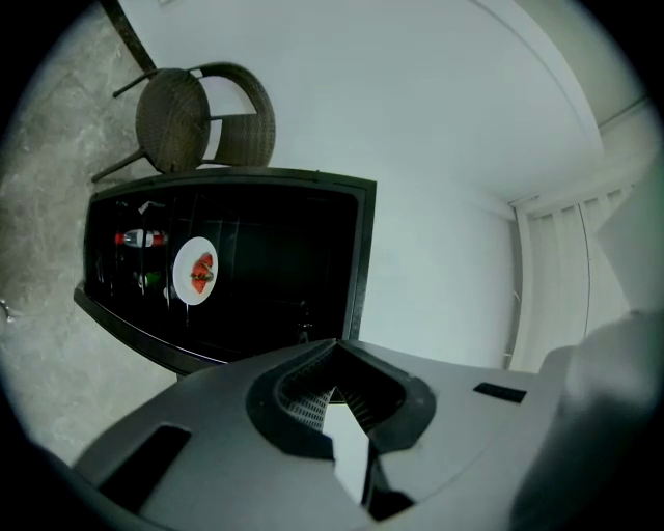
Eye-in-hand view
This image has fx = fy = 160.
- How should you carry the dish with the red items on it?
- Keep it level and move slowly.
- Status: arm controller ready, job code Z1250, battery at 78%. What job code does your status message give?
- Z1250
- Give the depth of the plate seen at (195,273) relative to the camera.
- About 11 inches from the camera.
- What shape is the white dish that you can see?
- The white dish is round.
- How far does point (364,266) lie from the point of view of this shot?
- About 11 inches from the camera.
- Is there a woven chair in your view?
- Yes, there is.
